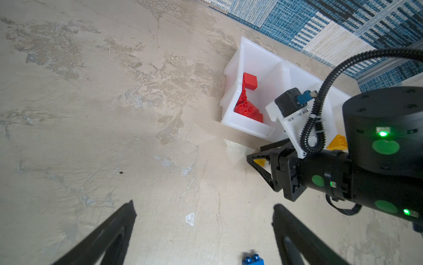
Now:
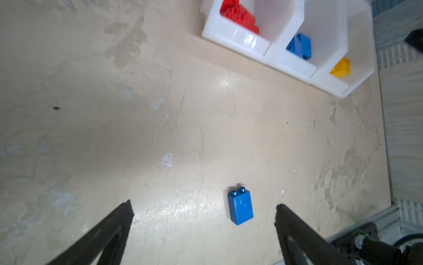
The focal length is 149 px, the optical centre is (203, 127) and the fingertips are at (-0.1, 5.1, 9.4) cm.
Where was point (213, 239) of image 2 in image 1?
out of view
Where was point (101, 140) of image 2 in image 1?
[145, 198]
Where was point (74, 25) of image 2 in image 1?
[141, 118]
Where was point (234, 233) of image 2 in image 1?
out of view
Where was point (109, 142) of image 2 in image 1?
[150, 200]
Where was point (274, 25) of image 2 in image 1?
[273, 116]
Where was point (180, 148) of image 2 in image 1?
[201, 209]
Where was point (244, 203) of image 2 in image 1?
out of view
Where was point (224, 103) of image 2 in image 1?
[237, 171]
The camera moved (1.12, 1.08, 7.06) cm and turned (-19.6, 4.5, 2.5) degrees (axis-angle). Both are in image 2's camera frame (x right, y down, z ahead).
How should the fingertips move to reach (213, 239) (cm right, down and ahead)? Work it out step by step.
Match in image 1: out of view, so can't triangulate
Depth by eye ~ 21.3 cm
Right of the camera ~ 1.4 cm
Down from the camera ~ 15.0 cm
From the fingertips = (right, down, depth) - fingertips = (1.4, 15.0, 21.3) - (-0.1, 5.1, 9.4) = (1.5, 9.9, 11.9) cm
Would closing now pinch that exact spot? no
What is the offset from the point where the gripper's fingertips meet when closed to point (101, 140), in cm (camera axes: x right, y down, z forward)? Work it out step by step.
Match in image 1: (145, 198)
Lens distortion: small
Corrected for the turn = (145, 198) rotated by (19.6, -4.5, -2.5) degrees = (139, 146)
Shift in x = 139 - 101 = 38 px
Pixels from centre = 139 - 203 = -64 px
Depth = (focal length * move right - pixels from centre * move ahead) / shift = (149 * 1.12 - (-64) * 7.06) / 38 = (166.88 - (-451.84)) / 38 = 618.72 / 38 = 16.3 cm
Right of the camera = (x - centre x) * depth / focal length = (101 - 203) * 16.3 / 149 = -11.2 cm
Down from the camera = (y - centre y) * depth / focal length = (140 - 127) * 16.3 / 149 = 1.4 cm
From the fingertips = (right, down, depth) - fingertips = (-11.2, 1.4, 16.3) - (-0.1, 5.1, 9.4) = (-11.1, -3.7, 6.9) cm
Would closing now pinch that exact spot? no
